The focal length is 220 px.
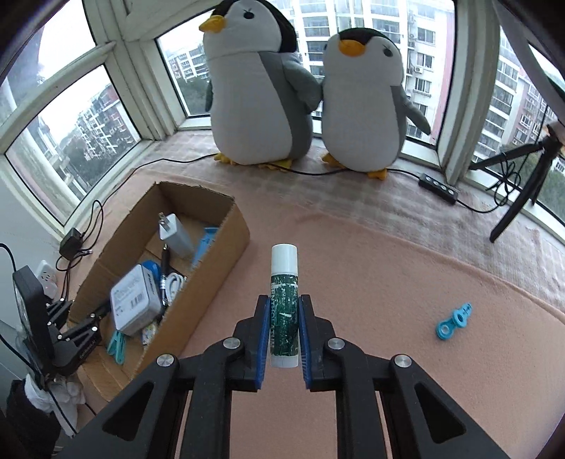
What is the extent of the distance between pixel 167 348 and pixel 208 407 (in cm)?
16.8

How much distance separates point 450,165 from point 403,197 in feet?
0.382

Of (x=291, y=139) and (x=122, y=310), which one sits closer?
(x=122, y=310)

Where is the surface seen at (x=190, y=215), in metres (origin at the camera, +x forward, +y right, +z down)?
(0.306, -0.141, -0.044)

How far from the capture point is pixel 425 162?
0.299 m

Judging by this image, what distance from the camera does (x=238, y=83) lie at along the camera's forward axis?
23.4 centimetres

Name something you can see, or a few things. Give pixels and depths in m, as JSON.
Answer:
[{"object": "green lip balm tube", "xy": [284, 304], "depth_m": 0.112}, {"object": "blue clip", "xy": [454, 320], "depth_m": 0.150}]

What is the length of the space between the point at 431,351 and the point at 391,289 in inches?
3.29

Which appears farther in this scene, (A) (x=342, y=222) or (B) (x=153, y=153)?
(B) (x=153, y=153)

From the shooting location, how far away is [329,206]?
28.6 cm

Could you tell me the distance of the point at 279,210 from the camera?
29.2 centimetres

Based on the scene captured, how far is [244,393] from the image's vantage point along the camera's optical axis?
17.5cm

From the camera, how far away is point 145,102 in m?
0.418

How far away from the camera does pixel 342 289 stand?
0.725 ft

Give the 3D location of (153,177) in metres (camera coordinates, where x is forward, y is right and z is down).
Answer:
(0.412, -0.294, -0.154)

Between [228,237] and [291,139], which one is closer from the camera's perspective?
[228,237]

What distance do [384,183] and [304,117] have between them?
0.157 m

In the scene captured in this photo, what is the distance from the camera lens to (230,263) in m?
0.240
